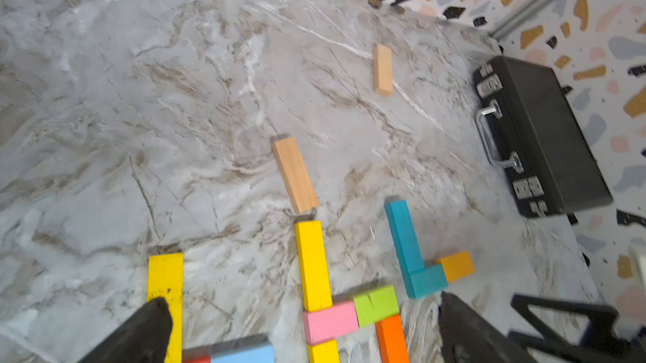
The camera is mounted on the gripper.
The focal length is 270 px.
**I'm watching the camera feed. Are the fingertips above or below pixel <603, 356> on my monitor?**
above

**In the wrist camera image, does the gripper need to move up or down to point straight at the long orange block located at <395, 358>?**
down

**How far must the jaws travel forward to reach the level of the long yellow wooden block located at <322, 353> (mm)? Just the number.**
104

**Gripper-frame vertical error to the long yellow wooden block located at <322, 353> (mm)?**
212 down

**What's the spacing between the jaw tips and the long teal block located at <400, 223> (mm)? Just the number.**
313

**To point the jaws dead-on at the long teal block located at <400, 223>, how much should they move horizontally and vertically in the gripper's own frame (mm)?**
135 right / 160 down

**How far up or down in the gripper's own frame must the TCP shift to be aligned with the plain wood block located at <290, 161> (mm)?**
72 down

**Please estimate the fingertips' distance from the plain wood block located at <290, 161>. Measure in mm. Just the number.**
249

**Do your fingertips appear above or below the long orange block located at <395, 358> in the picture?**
above

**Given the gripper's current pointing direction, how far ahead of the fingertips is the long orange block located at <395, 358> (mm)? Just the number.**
117

